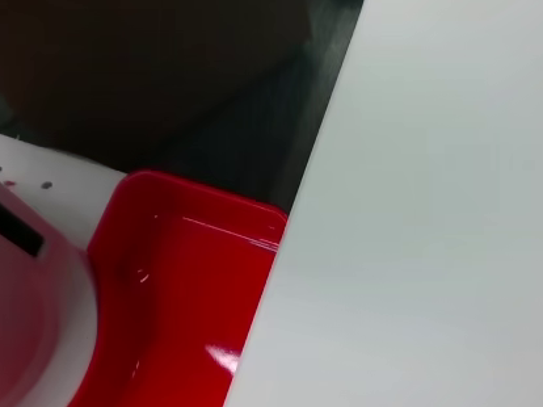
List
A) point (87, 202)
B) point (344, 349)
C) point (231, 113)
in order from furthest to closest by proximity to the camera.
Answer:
point (231, 113) → point (87, 202) → point (344, 349)

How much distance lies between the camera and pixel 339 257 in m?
0.231

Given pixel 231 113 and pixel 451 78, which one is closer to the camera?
pixel 451 78

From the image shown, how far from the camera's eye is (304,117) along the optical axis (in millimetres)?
1127

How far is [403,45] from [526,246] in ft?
0.246

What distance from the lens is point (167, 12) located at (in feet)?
2.760

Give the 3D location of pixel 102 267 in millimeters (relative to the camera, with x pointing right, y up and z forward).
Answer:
(-142, -54, 688)

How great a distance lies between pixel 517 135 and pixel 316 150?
61 millimetres

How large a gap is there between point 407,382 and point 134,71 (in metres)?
0.721

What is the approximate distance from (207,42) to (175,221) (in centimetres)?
28.2

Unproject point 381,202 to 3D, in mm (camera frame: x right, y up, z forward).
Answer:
(33, 0, 234)

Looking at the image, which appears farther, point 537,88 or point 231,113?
point 231,113

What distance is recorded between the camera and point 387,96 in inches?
9.67

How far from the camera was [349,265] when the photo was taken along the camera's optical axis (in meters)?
0.230

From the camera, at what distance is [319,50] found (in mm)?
1153

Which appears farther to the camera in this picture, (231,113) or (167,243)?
(231,113)

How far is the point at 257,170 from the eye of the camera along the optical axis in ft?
3.642

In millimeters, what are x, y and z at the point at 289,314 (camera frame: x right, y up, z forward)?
(5, -32, 227)

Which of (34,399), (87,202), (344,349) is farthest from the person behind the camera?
(87,202)

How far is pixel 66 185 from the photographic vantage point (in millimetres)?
745

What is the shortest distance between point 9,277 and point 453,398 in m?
0.413

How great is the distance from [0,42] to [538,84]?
2.005ft

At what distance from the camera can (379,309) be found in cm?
22.4
